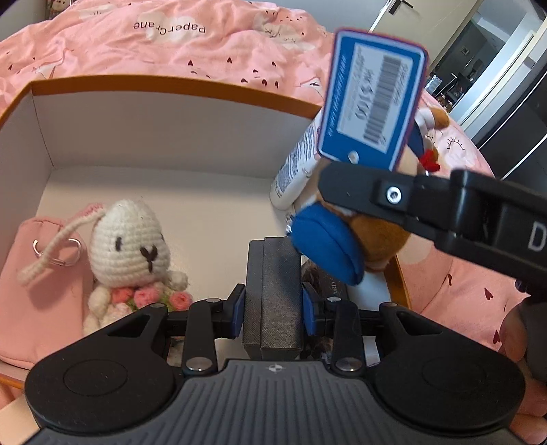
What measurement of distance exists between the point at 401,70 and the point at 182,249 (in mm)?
215

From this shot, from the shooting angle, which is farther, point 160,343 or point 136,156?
point 136,156

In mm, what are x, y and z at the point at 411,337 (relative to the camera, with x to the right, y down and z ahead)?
(42, 34, 66)

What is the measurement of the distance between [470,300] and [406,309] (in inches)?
7.80

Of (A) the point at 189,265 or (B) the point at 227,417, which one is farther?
(A) the point at 189,265

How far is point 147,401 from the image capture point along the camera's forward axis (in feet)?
0.139

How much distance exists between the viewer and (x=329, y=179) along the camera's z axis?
4.01 inches

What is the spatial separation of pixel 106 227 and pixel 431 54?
2.739m

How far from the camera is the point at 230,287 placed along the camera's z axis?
0.224 m

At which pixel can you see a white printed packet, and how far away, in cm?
[297,164], 23.6 cm

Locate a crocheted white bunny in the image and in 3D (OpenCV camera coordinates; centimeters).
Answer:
[130,246], at (-8.3, 1.0, 13.0)

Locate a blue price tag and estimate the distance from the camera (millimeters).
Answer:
(372,95), 84 millimeters

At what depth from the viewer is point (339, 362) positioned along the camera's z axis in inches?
2.41

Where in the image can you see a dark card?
(328, 284)

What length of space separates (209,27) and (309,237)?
0.600 meters

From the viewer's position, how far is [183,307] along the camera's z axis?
0.471 feet

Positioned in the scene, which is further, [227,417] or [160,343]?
[160,343]

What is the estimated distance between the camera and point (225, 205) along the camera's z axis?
26.4cm

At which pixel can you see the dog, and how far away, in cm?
(376, 232), 10.5 cm

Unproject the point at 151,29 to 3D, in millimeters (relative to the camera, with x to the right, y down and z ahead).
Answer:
(-266, -431, 377)

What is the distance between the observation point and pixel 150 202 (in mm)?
233

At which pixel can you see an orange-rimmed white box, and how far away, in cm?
[171,89], 17.4 cm

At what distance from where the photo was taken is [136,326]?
3.15 inches
